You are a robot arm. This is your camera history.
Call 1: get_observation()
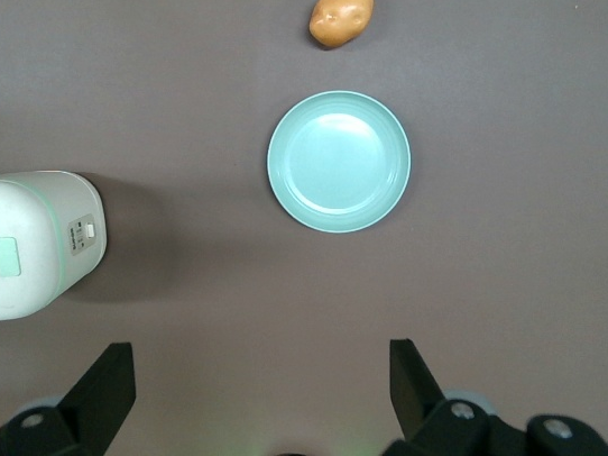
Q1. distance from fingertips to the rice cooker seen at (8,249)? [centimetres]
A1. It's 43.8 cm.

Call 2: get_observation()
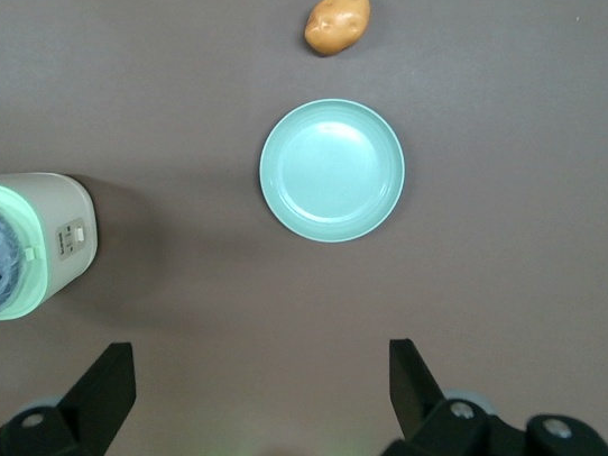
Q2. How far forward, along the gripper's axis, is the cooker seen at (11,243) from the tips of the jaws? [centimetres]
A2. Still 31.5 cm.

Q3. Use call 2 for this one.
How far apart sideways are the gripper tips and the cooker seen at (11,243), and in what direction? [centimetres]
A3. About 30.4 cm left, I think.

